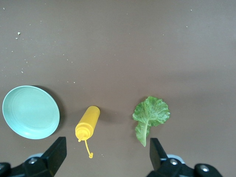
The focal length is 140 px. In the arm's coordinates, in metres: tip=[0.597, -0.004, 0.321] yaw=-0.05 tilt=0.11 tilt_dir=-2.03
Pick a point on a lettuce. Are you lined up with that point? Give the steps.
Lettuce: pixel (150, 113)
Where the gripper would land: (118, 86)
Offset right in the picture ≈ 0.106 m
Offset up in the picture ≈ -0.090 m
Picture right, in the arm's axes = (cos(yaw), sin(yaw)) = (cos(-0.05), sin(-0.05)) = (0.999, -0.050)
Picture up, in the arm's axes = (-sin(yaw), cos(yaw)) = (0.050, 0.999)
Move = offset right * picture right + offset up * picture up = 0.106 * (0.999, -0.050) + (-0.090) * (0.050, 0.999) = (0.101, -0.095) m
Goal = tip + move = (0.597, -0.004) + (0.101, -0.095) = (0.698, -0.099) m
Length of the move = sqrt(0.101^2 + (-0.095)^2) = 0.139 m
Lined up (within 0.02 m)? 0.139 >= 0.02, so no
